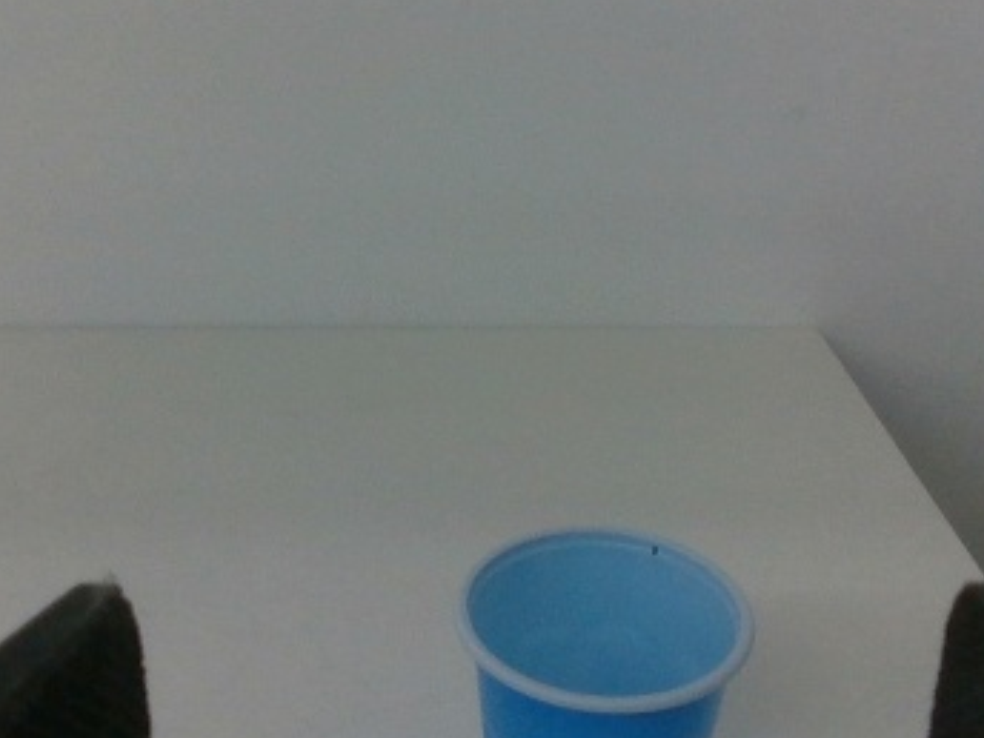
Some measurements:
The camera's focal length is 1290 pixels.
Prompt: How far do I need to slide sideways to line up with the cup at 604,622?
A) left: 1 inch B) right: 1 inch
Response: B) right: 1 inch

Prompt: What depth does the camera see the cup at 604,622 at?
A) 7 inches B) 13 inches
Response: B) 13 inches

